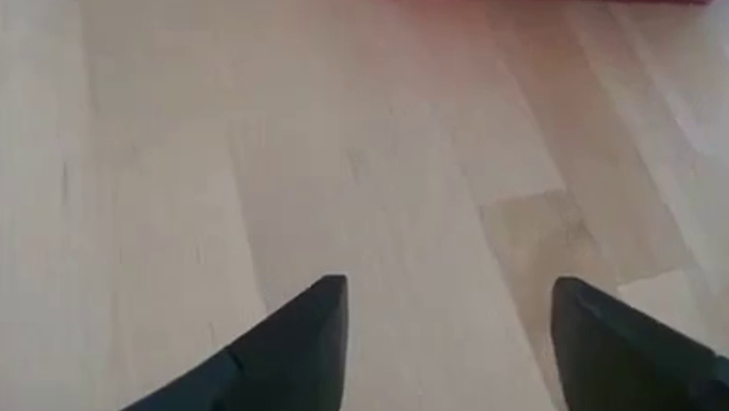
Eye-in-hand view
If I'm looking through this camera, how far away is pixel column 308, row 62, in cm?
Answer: 26.4 cm
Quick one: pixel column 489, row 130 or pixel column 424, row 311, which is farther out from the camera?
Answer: pixel column 489, row 130
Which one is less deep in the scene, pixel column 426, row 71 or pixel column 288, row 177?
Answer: pixel column 288, row 177
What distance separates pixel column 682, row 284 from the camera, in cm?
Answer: 24.7 cm
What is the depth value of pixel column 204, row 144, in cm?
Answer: 23.5 cm
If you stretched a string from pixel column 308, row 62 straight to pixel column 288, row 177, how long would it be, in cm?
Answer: 6.0 cm
